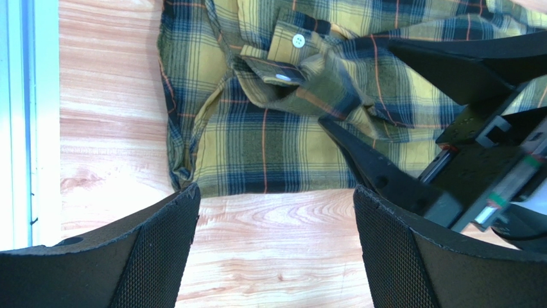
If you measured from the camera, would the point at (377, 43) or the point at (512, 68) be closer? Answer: the point at (512, 68)
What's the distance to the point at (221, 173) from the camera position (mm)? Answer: 276 mm
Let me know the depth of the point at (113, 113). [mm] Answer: 249 mm
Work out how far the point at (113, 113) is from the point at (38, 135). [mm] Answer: 61 mm
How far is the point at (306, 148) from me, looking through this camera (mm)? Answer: 304 mm
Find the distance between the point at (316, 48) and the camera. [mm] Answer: 280 mm
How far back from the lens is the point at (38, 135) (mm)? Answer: 233 mm
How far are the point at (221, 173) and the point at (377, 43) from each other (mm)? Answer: 217 mm
